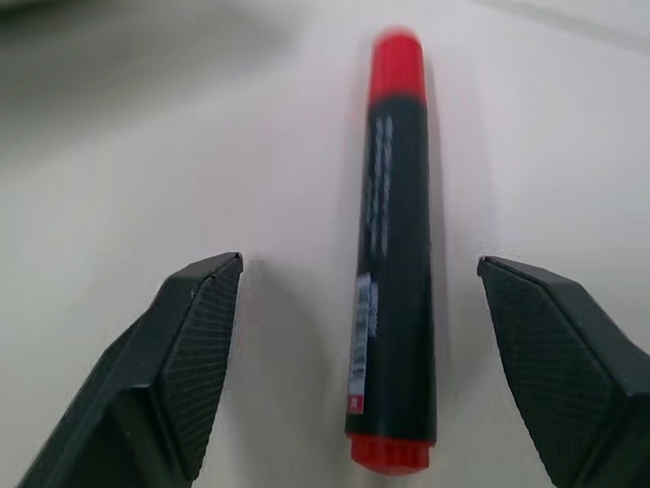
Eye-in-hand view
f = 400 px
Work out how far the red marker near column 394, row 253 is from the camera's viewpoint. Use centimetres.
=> 9.5 centimetres
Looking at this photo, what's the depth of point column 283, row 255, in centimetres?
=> 10.5 centimetres
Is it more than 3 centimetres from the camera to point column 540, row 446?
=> Yes
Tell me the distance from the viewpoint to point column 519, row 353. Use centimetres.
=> 7.8 centimetres
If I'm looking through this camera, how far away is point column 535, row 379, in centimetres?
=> 7.3 centimetres
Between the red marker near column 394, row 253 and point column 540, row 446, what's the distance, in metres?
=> 0.047 metres
